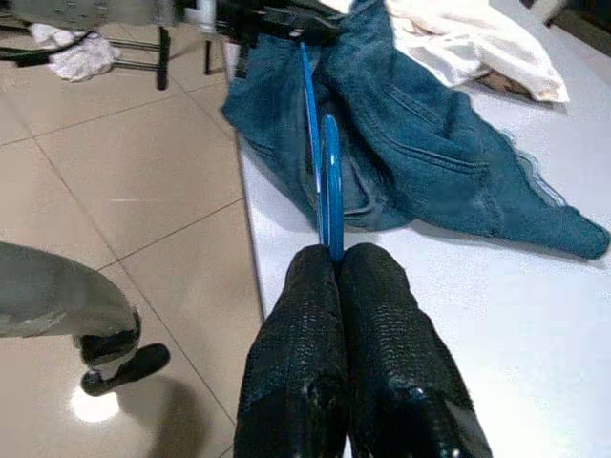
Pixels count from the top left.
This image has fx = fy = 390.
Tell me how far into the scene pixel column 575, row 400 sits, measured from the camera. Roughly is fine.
It's about 30 centimetres away.

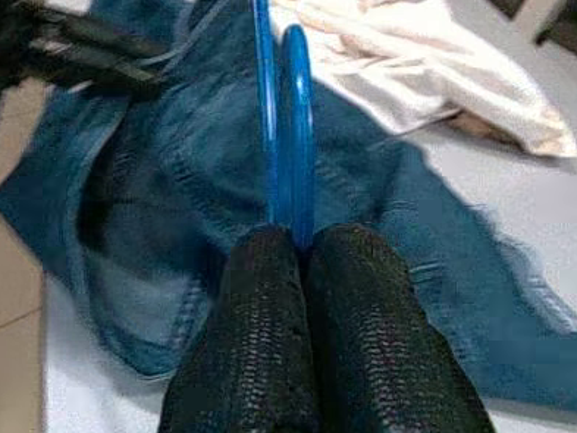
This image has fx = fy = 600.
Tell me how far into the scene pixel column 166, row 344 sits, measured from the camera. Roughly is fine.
It's about 30 centimetres away.

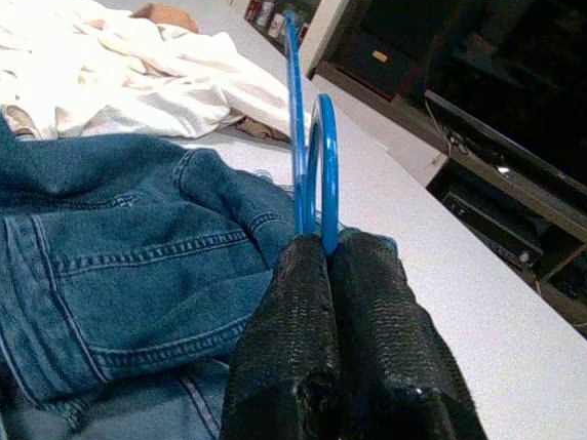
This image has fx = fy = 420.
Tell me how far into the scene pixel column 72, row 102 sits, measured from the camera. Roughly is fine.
It's about 37 centimetres away.

